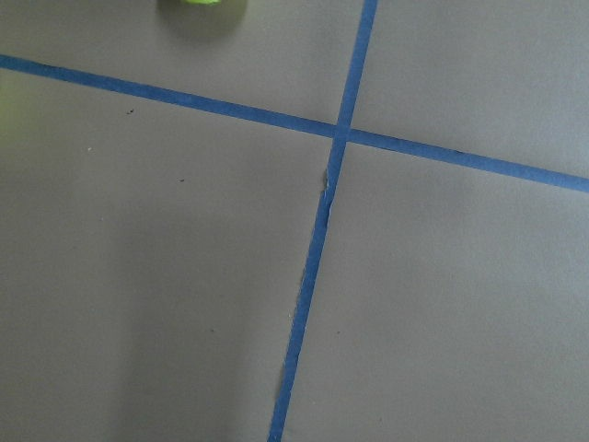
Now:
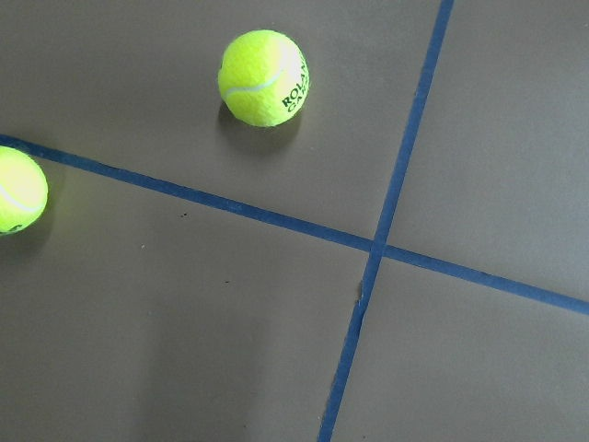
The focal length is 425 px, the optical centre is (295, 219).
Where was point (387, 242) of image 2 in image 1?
[352, 126]
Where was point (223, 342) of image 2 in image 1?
[183, 244]
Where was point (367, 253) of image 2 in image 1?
[331, 139]
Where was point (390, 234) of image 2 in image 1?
[354, 117]
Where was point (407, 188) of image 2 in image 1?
[369, 65]
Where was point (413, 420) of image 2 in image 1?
[389, 311]
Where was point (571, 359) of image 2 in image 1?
[553, 237]
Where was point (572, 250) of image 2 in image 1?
[551, 121]
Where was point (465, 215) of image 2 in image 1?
[433, 91]
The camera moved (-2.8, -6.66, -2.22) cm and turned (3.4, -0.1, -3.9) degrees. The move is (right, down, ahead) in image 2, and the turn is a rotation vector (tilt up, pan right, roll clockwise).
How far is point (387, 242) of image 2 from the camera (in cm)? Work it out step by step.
Same point in image 1: (352, 126)
Lens distortion: small
Without the rotation = (352, 126) rotated by (-3.4, 0.1, 3.9) degrees = (357, 156)
Parallax in y = 156 − 242 = -86 px
Pixels from centre = 156 − 219 = -63 px
Depth = (focal length × move down − pixels from centre × move ahead) ÷ parallax = (425 × (-6.66) − (-63) × (-2.22)) ÷ (-86) = (-2830.5 − 139.86) ÷ (-86) = -2970.36 ÷ (-86) = 34.5 cm
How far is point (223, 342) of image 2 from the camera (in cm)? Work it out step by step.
Same point in image 1: (183, 244)
Lens distortion: small
Without the rotation = (183, 244) rotated by (-3.4, 0.1, 3.9) degrees = (181, 262)
Parallax in y = 262 − 342 = -80 px
Pixels from centre = 262 − 219 = 43 px
Depth = (focal length × move down − pixels from centre × move ahead) ÷ parallax = (425 × (-6.66) − 43 × (-2.22)) ÷ (-80) = (-2830.5 − (-95.46)) ÷ (-80) = -2735.04 ÷ (-80) = 34.2 cm
